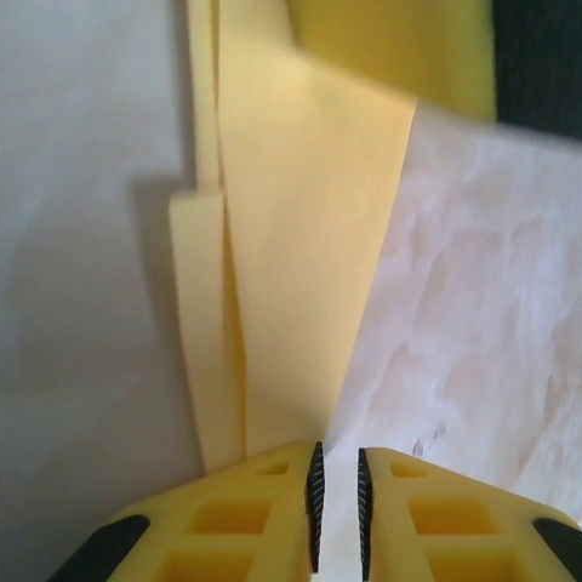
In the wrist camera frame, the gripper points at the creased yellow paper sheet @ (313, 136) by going up.
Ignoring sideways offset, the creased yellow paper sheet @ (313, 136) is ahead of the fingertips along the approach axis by 0.02 m.
